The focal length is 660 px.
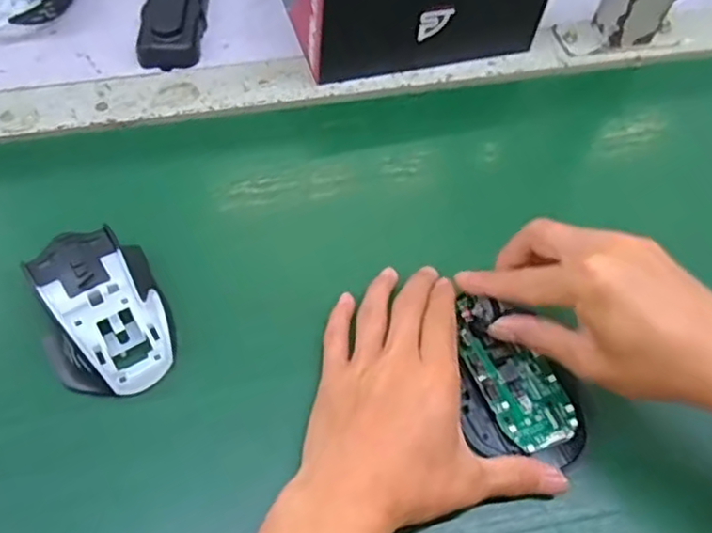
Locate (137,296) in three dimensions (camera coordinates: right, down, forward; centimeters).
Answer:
(-12.8, 1.8, 37.7)

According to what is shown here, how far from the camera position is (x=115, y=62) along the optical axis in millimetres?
525

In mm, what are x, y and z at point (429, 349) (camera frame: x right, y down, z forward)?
(39, 45, 367)

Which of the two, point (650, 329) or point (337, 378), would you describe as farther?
point (337, 378)

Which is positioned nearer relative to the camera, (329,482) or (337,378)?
(329,482)

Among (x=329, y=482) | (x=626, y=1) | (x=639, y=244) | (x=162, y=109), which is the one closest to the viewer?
(x=329, y=482)

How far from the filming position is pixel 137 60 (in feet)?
1.733

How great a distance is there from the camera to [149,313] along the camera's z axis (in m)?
0.379

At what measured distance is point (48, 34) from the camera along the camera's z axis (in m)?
0.537

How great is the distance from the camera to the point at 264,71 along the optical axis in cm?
53.6

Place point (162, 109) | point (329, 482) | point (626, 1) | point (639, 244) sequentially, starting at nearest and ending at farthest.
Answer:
1. point (329, 482)
2. point (639, 244)
3. point (162, 109)
4. point (626, 1)

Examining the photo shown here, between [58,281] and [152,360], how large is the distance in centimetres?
7.2

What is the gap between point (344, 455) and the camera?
12.62 inches

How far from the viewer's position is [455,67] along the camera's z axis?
0.552m

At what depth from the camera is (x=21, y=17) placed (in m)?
0.512

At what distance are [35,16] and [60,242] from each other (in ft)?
0.777

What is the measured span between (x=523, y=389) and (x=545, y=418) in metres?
0.020

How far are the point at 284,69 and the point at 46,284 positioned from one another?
0.269 m

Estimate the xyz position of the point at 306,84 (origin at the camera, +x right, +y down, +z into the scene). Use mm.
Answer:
(-40, -145, 528)

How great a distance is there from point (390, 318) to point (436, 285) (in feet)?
0.135

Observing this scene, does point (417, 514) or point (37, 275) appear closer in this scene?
point (417, 514)

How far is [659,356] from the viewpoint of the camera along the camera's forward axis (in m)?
0.331

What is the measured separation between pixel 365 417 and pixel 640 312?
13.9 centimetres
